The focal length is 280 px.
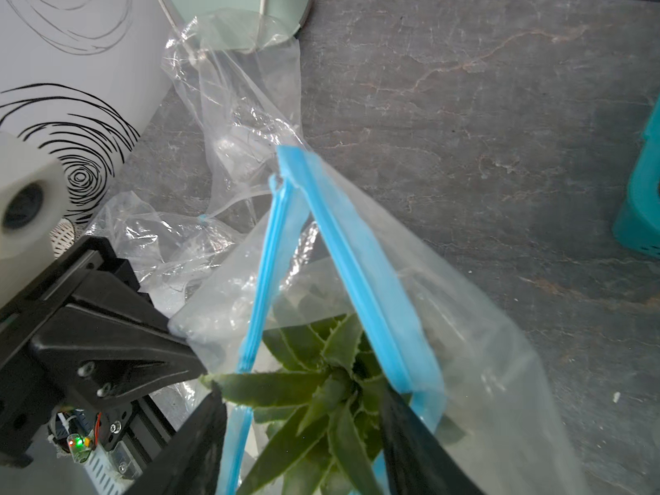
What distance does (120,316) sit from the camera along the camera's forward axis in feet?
0.423

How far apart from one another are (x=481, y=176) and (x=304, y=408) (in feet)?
1.064

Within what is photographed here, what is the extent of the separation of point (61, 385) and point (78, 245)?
7.2 centimetres

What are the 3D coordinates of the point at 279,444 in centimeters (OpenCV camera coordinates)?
(-2.0, 6.9, 10.3)

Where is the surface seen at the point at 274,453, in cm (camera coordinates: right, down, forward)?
(-2.1, 7.1, 10.1)

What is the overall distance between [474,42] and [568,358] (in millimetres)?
365

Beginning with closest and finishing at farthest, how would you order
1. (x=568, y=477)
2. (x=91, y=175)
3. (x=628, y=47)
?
1. (x=568, y=477)
2. (x=628, y=47)
3. (x=91, y=175)

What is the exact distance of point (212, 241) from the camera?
392mm

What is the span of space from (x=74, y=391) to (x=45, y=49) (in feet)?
1.938

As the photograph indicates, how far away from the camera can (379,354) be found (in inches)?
3.50

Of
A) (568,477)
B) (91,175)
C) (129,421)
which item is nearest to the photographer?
(568,477)

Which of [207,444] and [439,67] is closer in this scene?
[207,444]

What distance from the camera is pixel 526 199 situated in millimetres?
322

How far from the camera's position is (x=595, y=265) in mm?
292

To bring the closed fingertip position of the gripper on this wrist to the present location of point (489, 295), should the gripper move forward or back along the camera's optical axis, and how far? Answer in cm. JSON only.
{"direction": "forward", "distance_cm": 21.3}

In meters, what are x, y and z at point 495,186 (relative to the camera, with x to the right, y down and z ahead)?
(0.185, -0.065, 0.333)

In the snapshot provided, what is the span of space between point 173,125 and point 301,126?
0.936 ft

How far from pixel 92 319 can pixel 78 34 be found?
601 mm

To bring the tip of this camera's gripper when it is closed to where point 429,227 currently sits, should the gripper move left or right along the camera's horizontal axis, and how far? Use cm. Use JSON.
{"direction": "right", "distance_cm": 12.4}

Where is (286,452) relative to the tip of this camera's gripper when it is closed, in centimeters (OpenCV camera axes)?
(-0.8, 2.1, 0.7)

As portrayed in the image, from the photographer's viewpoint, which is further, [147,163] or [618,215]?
[147,163]

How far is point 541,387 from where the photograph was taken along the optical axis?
278 millimetres

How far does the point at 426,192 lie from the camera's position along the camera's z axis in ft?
1.152

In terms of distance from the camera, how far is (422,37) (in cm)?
40.8

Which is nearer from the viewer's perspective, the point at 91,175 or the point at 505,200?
the point at 505,200

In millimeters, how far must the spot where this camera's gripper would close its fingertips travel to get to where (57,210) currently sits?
123

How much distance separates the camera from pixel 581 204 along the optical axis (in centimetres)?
30.8
